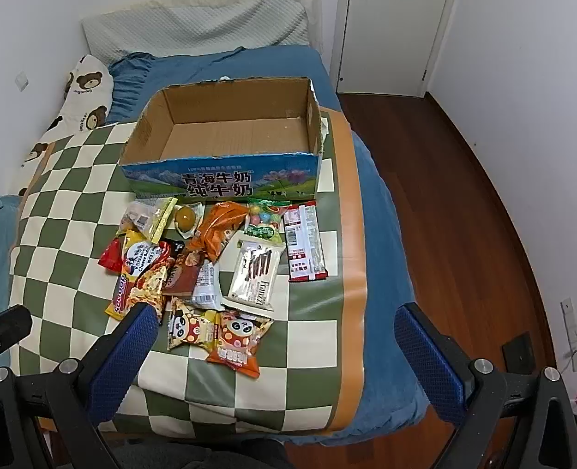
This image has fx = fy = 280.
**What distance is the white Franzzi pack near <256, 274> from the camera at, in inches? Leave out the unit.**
17.4

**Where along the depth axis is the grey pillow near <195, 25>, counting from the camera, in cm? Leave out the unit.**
133.9

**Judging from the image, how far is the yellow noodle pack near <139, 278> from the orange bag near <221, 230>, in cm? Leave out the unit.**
16.2

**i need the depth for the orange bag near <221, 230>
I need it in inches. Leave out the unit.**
18.5

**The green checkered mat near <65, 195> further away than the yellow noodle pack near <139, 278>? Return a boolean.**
True

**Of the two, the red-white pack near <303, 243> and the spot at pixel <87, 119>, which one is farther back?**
spot at pixel <87, 119>

